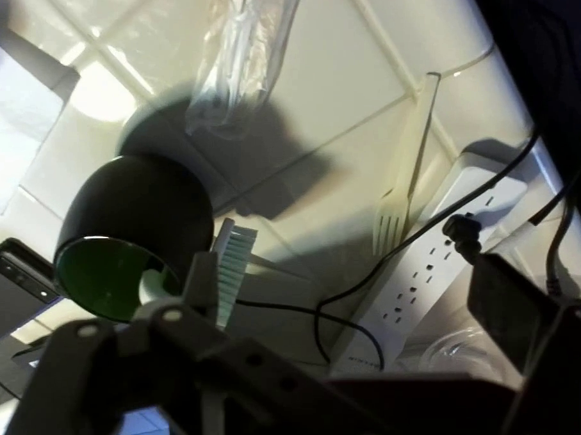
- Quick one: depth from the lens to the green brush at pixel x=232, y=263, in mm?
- 335 mm.
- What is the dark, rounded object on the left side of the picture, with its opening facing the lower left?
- It is a dark mug with a green inside.
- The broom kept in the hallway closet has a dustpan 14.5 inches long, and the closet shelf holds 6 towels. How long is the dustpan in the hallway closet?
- The dustpan is 14.5 inches long.
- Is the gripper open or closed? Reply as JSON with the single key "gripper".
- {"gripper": "open"}
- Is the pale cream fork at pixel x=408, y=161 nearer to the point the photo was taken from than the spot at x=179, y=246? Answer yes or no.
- No.
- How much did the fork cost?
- Can't tell from the photo.
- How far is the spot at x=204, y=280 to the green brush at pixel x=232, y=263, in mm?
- 201 mm.
